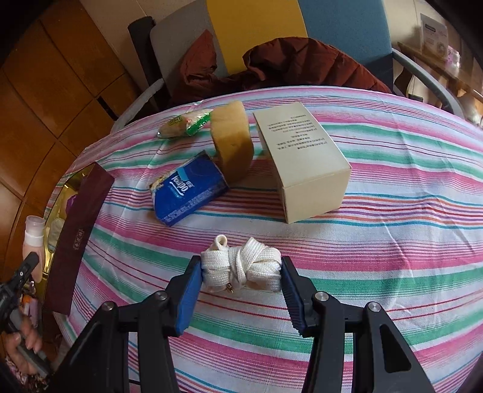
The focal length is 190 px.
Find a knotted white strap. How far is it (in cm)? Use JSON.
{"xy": [254, 265], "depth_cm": 10.3}
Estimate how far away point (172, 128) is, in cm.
25.6
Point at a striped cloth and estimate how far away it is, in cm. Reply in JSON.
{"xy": [368, 240], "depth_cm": 12.2}
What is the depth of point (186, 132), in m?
0.248
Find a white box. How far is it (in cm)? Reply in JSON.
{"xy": [311, 169], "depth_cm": 11.0}
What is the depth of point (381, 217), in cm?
12.6
